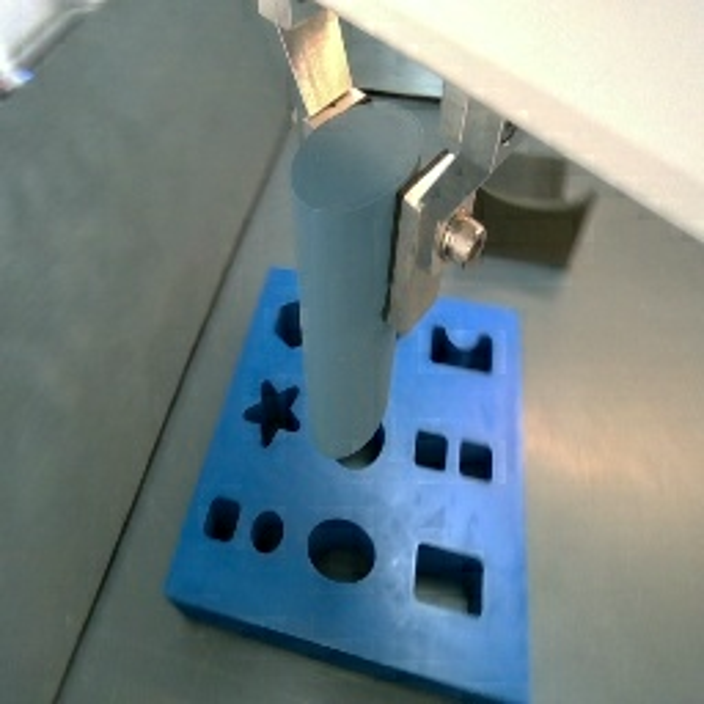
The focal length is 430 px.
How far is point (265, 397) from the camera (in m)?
0.358
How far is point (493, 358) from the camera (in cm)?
35.8
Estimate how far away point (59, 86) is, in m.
0.383
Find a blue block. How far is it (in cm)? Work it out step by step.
Location: (402, 559)
Edge pixels: (216, 434), (523, 512)
Size in pixels = sqrt((523 - 216)**2 + (512 - 434)**2) = 317 px
Physical size ~ 22.8 cm
Distance from the camera = focal length * physical size / size in pixels = 430 * 22.8 / 317 = 30.9 cm
